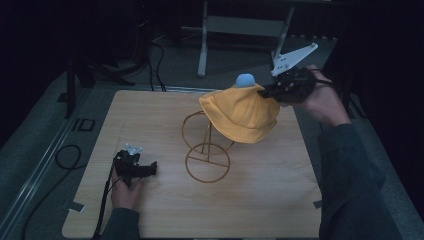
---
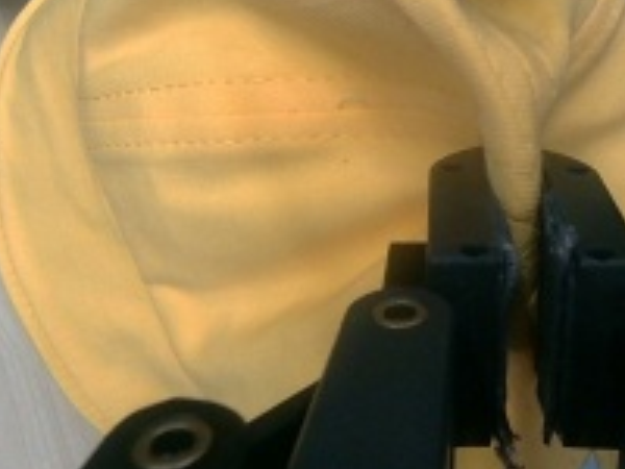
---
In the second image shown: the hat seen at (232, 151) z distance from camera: 13.9 centimetres
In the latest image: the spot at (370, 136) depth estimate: 13.0 centimetres
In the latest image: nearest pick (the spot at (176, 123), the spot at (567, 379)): The spot at (567, 379)
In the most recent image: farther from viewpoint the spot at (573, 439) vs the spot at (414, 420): The spot at (573, 439)
